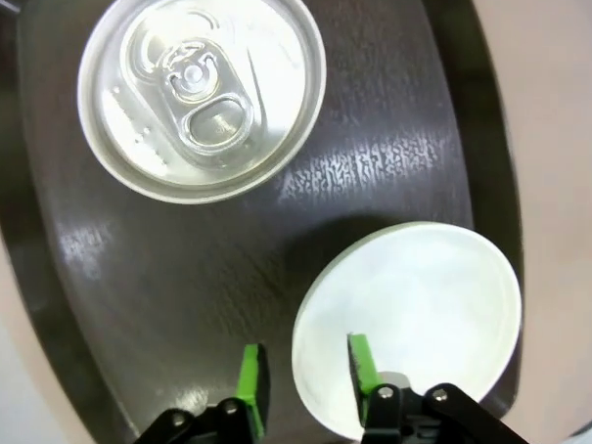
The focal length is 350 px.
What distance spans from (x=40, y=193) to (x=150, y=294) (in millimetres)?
87

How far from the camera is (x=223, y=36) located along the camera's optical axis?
0.162 m

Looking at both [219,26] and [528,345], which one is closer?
[219,26]

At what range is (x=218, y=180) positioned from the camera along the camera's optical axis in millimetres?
177

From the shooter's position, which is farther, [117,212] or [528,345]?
[528,345]

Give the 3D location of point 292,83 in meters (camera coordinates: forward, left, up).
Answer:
(0.173, 0.002, 0.071)

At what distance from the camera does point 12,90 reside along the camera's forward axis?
0.482ft

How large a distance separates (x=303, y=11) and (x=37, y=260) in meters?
0.203

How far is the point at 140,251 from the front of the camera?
0.584 ft

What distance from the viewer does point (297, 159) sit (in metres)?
0.181

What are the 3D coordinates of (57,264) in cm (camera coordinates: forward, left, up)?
(17.1, 13.7, -2.4)

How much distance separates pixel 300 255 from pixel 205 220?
2.14 inches

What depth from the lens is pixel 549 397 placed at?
267 mm

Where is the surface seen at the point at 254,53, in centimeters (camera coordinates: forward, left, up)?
(16.7, 2.0, 8.6)

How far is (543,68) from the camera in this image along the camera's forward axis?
0.648ft

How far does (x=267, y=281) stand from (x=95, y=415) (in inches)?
6.02

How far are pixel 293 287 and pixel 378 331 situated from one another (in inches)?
2.08

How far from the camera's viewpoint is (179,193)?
0.563 feet

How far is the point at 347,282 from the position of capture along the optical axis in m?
0.177

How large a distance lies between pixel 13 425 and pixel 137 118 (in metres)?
0.264
